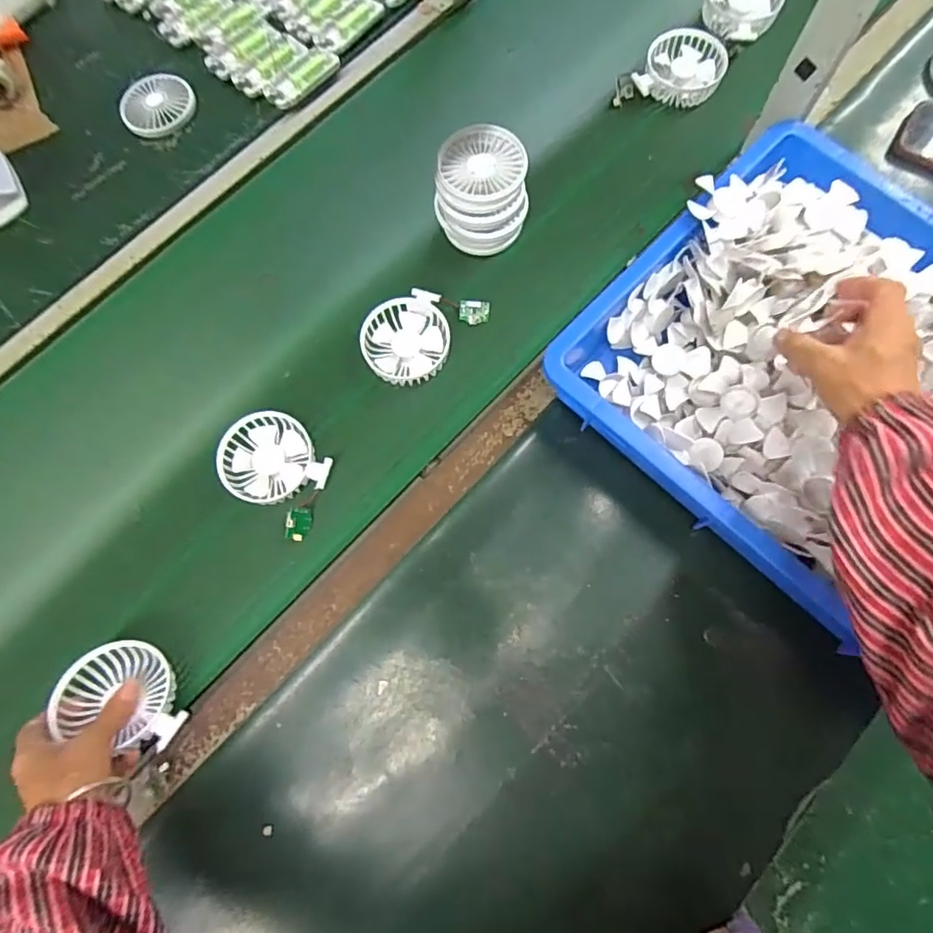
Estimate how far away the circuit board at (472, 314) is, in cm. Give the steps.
Opposite edges: (458, 313), (490, 313)
True size ≈ 3.4 cm
Size in the image = 490 − 458 = 32 px
Focal length ≈ 570 px
Distance = focal length × true size ÷ size in the image = 570 × 3.4 ÷ 32 = 60.6 cm
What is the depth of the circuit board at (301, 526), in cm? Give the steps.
Opposite edges: (299, 507), (299, 542)
True size ≈ 3.4 cm
Size in the image = 542 − 507 = 35 px
Distance = focal length × true size ÷ size in the image = 570 × 3.4 ÷ 35 = 55.4 cm
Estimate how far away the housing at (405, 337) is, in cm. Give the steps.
Opposite edges: (412, 289), (412, 385)
True size ≈ 10.0 cm
Size in the image = 385 − 289 = 96 px
Distance = focal length × true size ÷ size in the image = 570 × 10.0 ÷ 96 = 59.4 cm
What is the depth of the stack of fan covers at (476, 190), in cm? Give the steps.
Opposite edges: (481, 124), (481, 257)
True size ≈ 13.8 cm
Size in the image = 257 − 124 = 133 px
Distance = focal length × true size ÷ size in the image = 570 × 13.8 ÷ 133 = 59.1 cm
